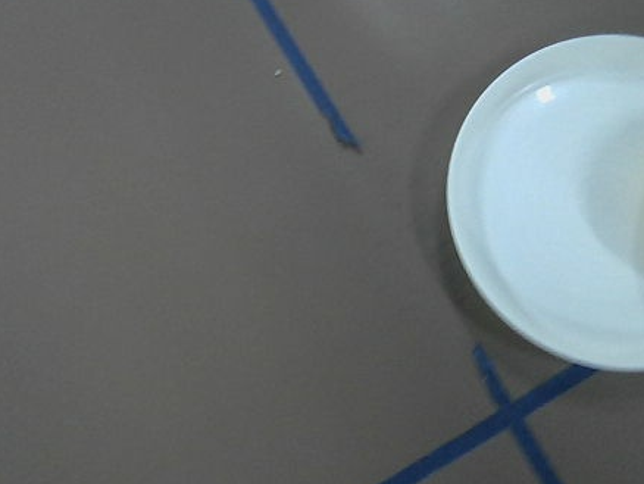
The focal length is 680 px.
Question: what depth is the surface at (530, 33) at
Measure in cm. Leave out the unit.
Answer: 43.0

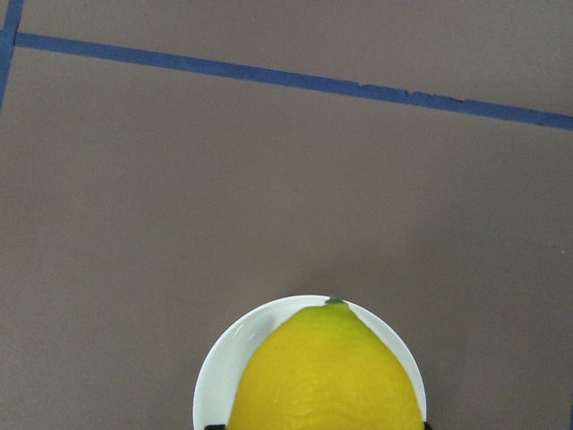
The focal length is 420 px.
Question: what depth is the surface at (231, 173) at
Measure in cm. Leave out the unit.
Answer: 27.1

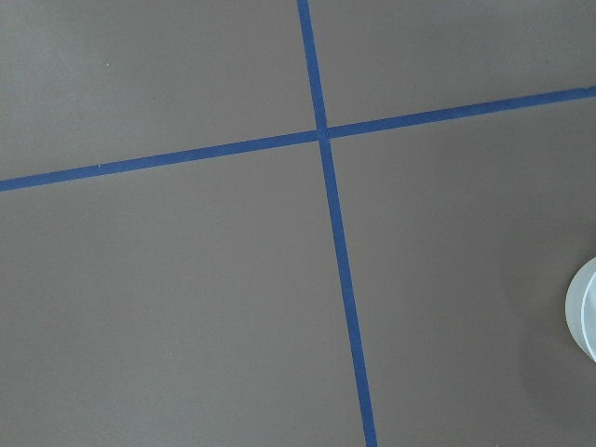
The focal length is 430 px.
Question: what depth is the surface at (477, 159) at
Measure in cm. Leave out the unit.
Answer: 38.0

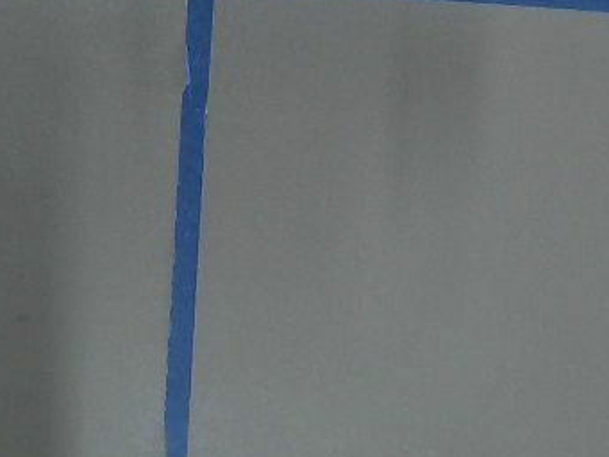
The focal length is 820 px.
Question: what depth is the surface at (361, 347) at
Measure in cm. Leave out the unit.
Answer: 33.1

